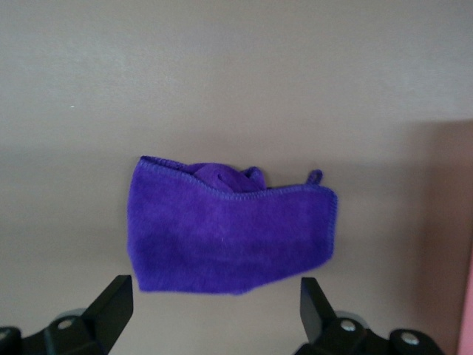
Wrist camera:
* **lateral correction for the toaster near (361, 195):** Not found.
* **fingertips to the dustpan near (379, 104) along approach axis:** No dustpan in view.
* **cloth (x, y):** (230, 230)
